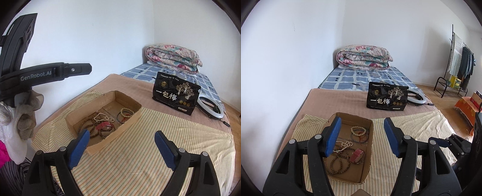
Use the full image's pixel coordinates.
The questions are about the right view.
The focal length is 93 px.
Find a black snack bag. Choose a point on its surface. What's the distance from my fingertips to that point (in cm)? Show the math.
Where the fingertips would meet: at (361, 119), depth ≈ 13.1 cm
Black snack bag: at (387, 96), depth ≈ 50.6 cm
Forward = object depth - fingertip depth = 50.6 - 13.1 = 37.5 cm
Right of the fingertips ≈ 14.1 cm
Down from the fingertips ≈ -2.8 cm
Distance = sqrt(forward^2 + right^2 + down^2) = sqrt(37.5^2 + 14.1^2 + (-2.8)^2) = 40.2 cm
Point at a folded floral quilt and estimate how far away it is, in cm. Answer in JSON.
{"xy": [364, 57], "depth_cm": 112.6}
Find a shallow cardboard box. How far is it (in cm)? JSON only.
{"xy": [370, 144], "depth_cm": 28.6}
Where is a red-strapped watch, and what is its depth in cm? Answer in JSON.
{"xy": [357, 155], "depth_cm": 23.7}
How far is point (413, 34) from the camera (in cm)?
130.9
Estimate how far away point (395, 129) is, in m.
0.091
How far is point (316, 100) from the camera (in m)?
0.528
